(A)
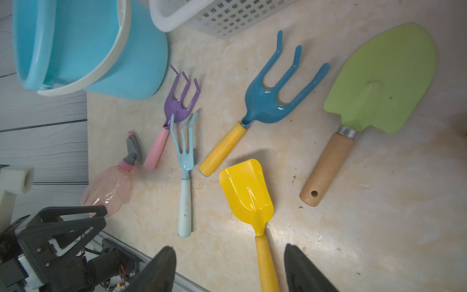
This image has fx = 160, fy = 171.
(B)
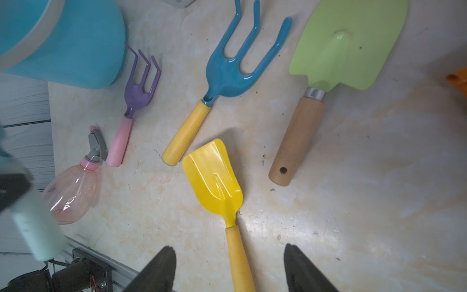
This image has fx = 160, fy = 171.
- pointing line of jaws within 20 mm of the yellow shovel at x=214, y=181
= No.
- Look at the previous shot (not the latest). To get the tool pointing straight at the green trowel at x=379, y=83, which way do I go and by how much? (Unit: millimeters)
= right 145, up 75
